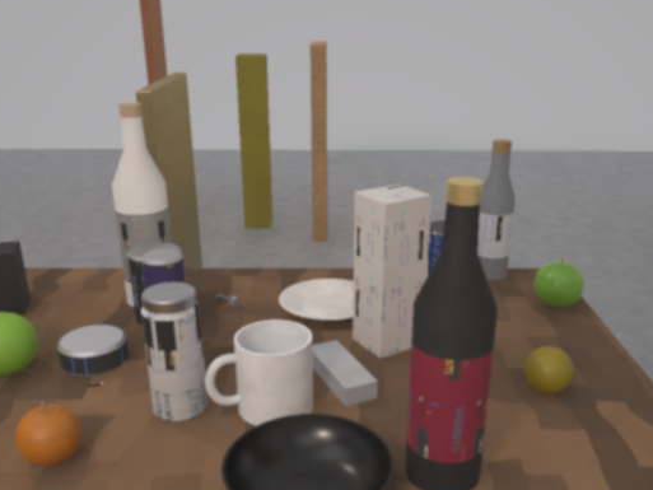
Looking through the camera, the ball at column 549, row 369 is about 78 cm away.
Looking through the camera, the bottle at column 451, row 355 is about 59 cm away.
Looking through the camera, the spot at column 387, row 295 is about 87 cm away.
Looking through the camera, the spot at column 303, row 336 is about 79 cm away.
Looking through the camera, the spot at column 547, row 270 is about 103 cm away.
